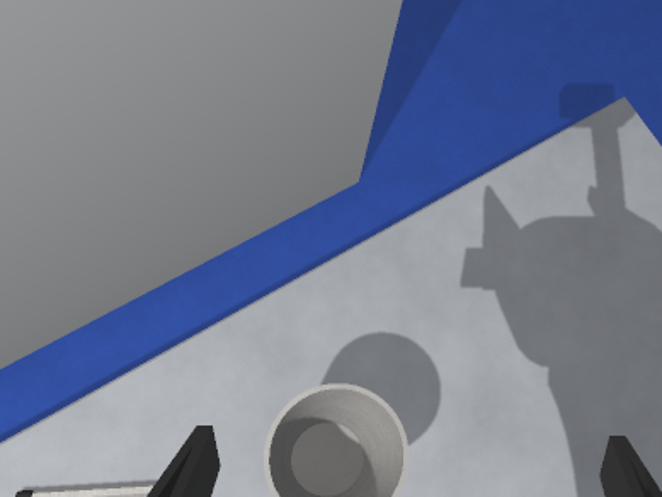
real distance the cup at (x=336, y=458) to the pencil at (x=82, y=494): 16.4 cm
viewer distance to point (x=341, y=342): 47.3 cm
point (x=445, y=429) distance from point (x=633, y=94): 135.0 cm
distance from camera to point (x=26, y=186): 78.8 cm
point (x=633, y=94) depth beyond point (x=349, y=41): 63.4 cm
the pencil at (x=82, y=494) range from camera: 42.3 cm
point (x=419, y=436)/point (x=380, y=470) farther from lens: Point (x=419, y=436)
